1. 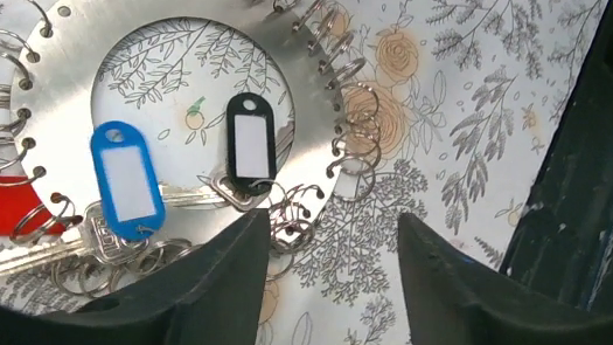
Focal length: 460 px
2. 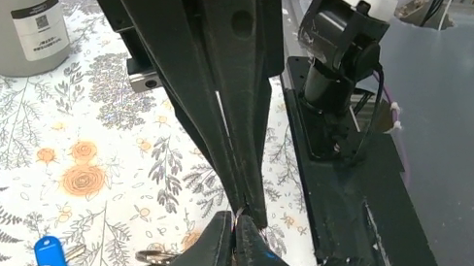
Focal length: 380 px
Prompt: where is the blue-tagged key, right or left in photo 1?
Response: left

